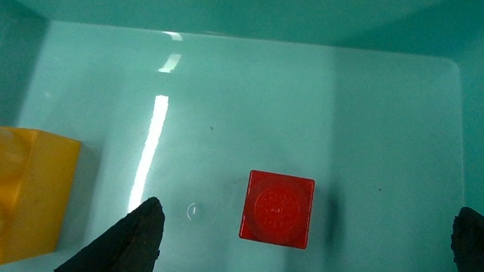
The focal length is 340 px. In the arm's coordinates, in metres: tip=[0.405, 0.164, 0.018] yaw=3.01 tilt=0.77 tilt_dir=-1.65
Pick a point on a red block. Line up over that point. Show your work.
Red block: pixel (277, 208)
Spot straight below the gripper: (300, 187)
Offset right in the picture ≈ -0.010 m
Offset up in the picture ≈ -0.009 m
Picture right, in the arm's axes = (cos(yaw), sin(yaw)) = (cos(3.01), sin(3.01)) = (-0.991, 0.131)
Picture up, in the arm's axes = (-sin(yaw), cos(yaw)) = (-0.131, -0.991)
Move = offset right × picture right + offset up × picture up = -0.010 × (-0.991, 0.131) + (-0.009) × (-0.131, -0.991) = (0.011, 0.008) m
New position = tip + move = (0.405, 0.164) + (0.011, 0.008) = (0.416, 0.172) m
Distance to move = √(0.011² + 0.008²) = 0.014 m
Lined up before the move (within 0.02 m)? 0.014 < 0.02, so yes
